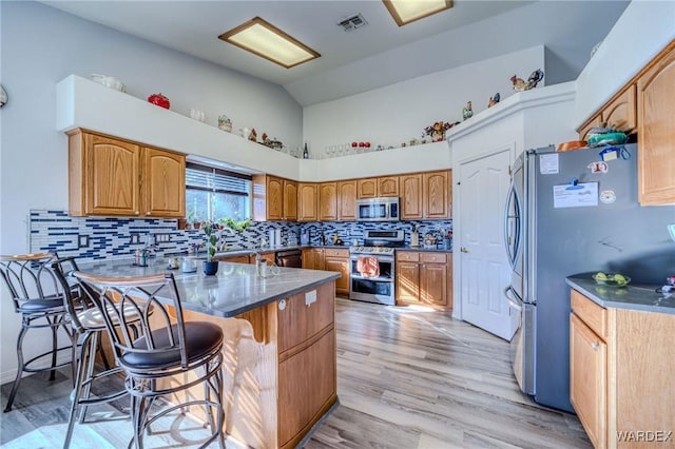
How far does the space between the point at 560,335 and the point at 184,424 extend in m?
2.60

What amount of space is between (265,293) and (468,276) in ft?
9.88

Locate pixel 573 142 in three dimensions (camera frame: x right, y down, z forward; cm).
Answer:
(170, -59, 197)

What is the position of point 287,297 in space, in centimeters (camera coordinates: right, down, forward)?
(-27, 40, 150)

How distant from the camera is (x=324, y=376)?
184 centimetres

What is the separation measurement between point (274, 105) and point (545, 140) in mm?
4347

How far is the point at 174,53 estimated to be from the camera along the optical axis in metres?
3.62

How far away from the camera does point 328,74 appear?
4.90 m

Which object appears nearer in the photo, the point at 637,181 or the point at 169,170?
the point at 637,181

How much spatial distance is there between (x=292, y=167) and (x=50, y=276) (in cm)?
358

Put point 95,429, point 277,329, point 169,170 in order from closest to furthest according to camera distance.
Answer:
point 277,329 < point 95,429 < point 169,170

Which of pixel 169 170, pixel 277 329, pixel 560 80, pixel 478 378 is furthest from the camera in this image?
pixel 560 80

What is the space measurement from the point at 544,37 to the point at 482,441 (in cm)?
466

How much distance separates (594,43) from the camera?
358cm

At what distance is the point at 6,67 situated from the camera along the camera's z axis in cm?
236

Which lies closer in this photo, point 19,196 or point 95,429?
point 95,429

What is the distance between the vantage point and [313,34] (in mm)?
3594

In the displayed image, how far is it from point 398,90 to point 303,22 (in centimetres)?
231

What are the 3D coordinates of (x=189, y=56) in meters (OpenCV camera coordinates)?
(-2.05, -2.32, 3.79)

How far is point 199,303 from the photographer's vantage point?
1.30 m

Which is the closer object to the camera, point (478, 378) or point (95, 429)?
point (95, 429)

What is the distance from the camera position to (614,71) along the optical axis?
6.56 ft

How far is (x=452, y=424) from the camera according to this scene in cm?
177
